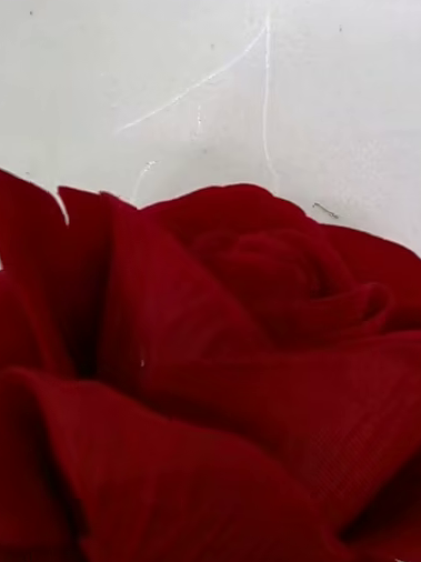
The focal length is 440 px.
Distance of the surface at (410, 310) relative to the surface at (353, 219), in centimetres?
Roughly 2 centimetres.

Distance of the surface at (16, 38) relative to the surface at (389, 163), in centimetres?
Roughly 10 centimetres.

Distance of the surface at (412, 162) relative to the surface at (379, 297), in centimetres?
Roughly 3 centimetres.

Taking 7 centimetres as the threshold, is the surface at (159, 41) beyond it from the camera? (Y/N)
Y

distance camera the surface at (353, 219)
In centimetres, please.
9 centimetres.

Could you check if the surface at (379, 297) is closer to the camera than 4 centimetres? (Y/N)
N

